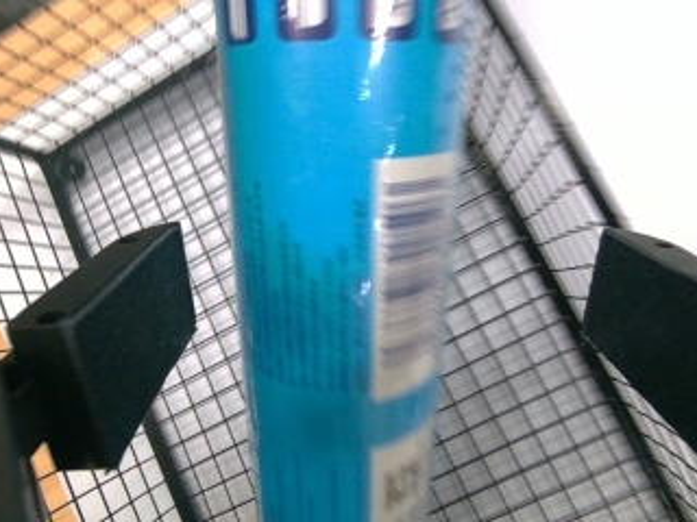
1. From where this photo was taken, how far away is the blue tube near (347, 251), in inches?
4.1 in.
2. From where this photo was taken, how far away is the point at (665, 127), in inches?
7.8 in.
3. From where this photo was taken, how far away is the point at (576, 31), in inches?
8.1 in.
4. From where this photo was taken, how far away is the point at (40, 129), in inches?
10.2 in.
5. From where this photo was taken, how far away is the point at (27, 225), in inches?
10.0 in.
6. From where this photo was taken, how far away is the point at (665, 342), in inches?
3.1 in.
